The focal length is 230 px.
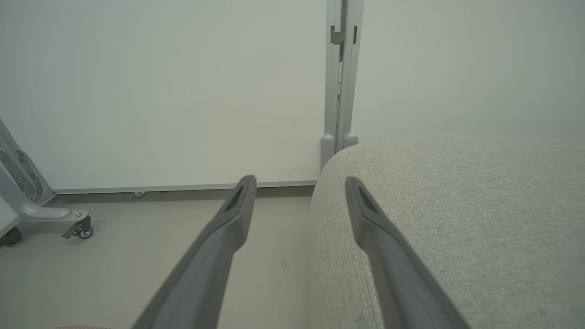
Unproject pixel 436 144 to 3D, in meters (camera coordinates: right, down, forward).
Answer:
(0.200, -0.027, 0.307)

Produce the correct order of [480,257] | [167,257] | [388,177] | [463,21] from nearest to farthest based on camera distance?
1. [480,257]
2. [388,177]
3. [463,21]
4. [167,257]

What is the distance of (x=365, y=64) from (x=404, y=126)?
20.9 centimetres

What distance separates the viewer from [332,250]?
0.233 metres

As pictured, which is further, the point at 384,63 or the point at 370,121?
the point at 370,121

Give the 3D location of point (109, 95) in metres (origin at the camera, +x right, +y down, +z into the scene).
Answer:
(-0.487, -0.182, 0.580)

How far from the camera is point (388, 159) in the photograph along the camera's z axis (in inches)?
11.50

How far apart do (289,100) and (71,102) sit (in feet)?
1.956

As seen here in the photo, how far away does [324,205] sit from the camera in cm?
29.8

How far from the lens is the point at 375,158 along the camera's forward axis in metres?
0.302

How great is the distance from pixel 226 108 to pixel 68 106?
0.444 metres

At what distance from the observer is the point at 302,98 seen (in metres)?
0.587

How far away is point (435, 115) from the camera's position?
605 millimetres

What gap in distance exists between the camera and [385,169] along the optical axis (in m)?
0.276

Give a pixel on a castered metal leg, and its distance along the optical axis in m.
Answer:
[77, 226], 0.629 m

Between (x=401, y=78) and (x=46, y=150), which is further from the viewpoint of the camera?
(x=46, y=150)

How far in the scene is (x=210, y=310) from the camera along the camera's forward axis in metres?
0.063

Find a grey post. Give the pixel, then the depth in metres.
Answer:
(340, 92), 0.582 metres

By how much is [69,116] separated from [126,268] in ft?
1.496
